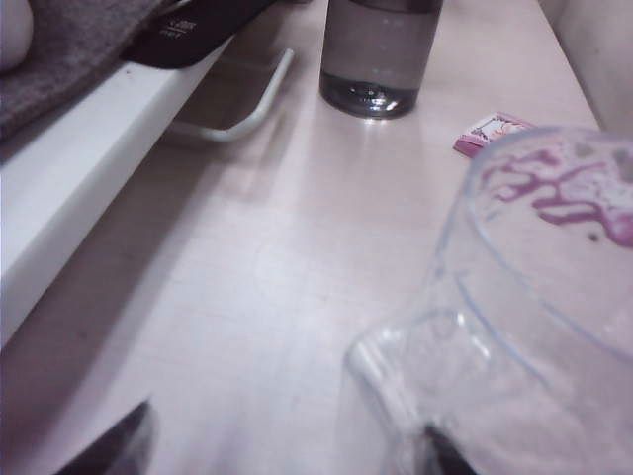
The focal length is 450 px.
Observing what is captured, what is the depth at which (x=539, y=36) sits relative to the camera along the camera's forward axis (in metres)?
0.451

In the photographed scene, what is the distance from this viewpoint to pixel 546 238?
0.236 meters

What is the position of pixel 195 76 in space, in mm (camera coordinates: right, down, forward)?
(-60, -76, 210)

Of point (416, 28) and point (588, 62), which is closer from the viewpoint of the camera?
point (416, 28)

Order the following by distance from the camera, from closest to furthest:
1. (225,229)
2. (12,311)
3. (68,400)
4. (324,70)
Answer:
(12,311) → (68,400) → (225,229) → (324,70)

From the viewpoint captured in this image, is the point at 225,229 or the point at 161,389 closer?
the point at 161,389

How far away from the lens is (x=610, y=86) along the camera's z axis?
39.4 cm

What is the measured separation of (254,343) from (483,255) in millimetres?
118

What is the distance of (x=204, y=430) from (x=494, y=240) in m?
0.163

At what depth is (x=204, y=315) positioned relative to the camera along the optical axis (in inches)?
7.11

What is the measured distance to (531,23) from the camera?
47.5 cm

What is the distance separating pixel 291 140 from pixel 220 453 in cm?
18.3

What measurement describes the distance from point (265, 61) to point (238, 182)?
5.66 inches

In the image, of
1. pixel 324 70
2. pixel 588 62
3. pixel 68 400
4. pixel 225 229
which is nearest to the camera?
pixel 68 400

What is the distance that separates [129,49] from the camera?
20.0 cm

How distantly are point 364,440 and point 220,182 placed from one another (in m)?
0.147

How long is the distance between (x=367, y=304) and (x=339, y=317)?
0.014 meters

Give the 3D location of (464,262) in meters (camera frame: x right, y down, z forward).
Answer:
(0.067, 0.011, 0.215)

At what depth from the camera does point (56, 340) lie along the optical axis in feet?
0.543

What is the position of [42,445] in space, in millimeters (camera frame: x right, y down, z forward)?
(-88, 65, 140)

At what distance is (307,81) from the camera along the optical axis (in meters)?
0.328

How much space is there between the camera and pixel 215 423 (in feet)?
0.497

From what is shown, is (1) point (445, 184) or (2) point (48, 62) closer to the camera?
(2) point (48, 62)
